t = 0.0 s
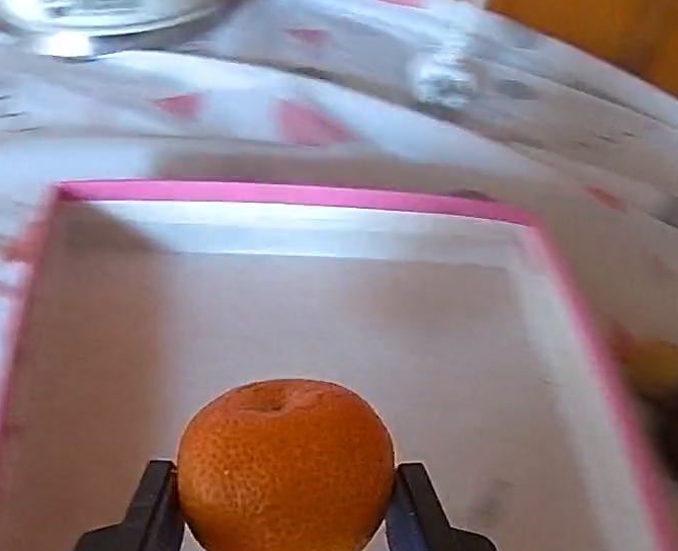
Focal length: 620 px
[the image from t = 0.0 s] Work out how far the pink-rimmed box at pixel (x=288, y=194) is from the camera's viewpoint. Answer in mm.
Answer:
Approximately 225mm.
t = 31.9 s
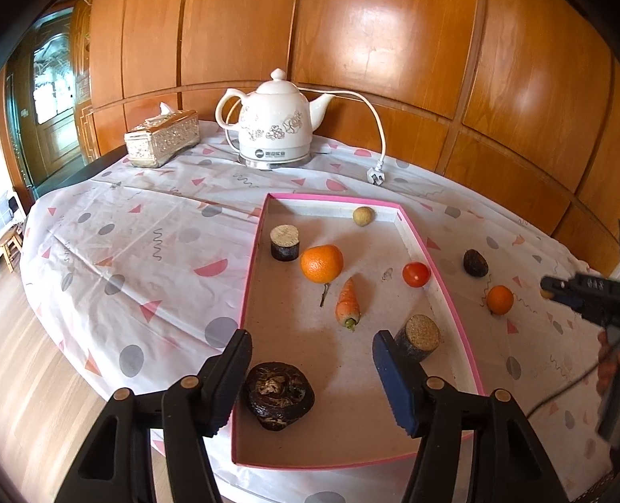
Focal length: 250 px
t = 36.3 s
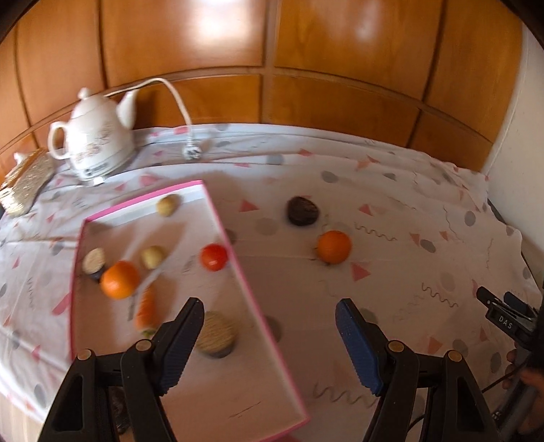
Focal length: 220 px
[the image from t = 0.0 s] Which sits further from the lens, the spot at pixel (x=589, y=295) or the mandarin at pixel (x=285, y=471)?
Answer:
It's the spot at pixel (x=589, y=295).
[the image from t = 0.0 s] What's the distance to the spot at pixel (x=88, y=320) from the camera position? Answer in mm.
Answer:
That's 195mm.
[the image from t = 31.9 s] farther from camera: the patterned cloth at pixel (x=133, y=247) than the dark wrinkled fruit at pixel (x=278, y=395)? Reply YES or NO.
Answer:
YES
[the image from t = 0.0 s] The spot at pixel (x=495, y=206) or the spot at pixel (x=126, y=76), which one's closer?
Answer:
The spot at pixel (x=495, y=206) is nearer.
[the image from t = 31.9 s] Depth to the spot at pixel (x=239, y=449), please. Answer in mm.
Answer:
Estimated at 116mm.
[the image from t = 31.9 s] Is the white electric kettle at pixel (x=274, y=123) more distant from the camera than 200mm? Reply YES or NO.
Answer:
YES
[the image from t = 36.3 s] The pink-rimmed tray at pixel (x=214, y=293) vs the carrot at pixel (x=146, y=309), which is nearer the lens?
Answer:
Should be the carrot.
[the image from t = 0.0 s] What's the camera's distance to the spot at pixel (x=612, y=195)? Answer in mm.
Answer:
Maybe 309mm.
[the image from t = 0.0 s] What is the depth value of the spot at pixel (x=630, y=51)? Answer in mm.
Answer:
About 405mm.
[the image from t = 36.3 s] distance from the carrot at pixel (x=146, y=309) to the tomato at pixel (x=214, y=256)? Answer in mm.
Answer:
Around 85mm, point to point.
